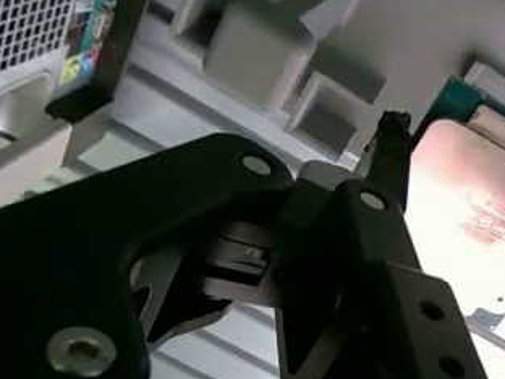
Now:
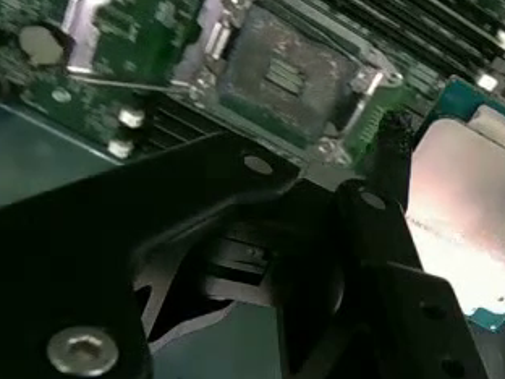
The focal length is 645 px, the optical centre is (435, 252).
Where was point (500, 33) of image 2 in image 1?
out of view
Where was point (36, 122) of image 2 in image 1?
out of view
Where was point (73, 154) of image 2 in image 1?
out of view
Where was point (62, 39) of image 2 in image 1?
out of view
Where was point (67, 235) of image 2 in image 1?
on the gripper
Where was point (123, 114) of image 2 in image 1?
out of view
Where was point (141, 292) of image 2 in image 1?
on the gripper
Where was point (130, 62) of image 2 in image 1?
out of view
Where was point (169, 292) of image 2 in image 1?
on the gripper
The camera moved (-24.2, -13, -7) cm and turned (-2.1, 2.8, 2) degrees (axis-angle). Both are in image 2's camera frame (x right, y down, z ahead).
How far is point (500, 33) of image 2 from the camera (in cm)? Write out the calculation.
In image 1: out of view, so can't triangulate
Depth ≈ 30.2 cm
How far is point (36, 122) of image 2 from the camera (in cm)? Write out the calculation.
In image 1: out of view, so can't triangulate
Depth ≈ 34.4 cm
